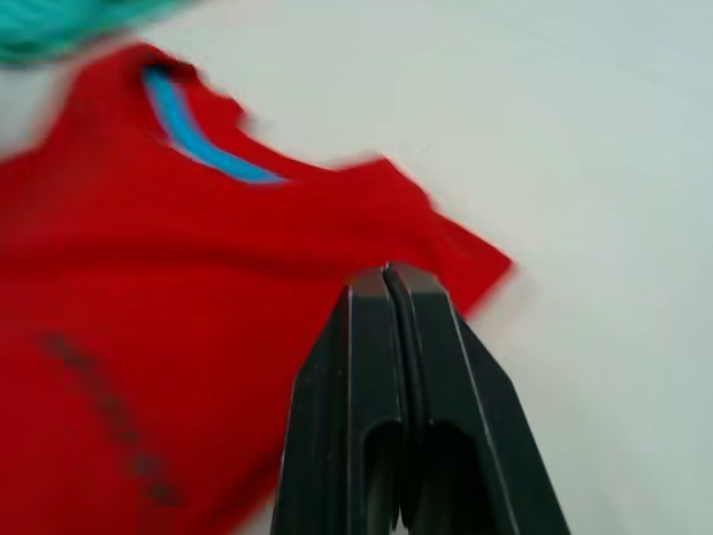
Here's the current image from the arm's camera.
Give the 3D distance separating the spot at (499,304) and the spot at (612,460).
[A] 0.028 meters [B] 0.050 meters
B
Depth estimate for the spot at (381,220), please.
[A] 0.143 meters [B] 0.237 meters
A
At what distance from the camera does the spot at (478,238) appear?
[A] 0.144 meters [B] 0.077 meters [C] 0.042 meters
A
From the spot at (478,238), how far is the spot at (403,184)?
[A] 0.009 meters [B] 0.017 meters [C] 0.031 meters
C
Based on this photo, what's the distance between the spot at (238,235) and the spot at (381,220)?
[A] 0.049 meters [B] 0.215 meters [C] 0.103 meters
A
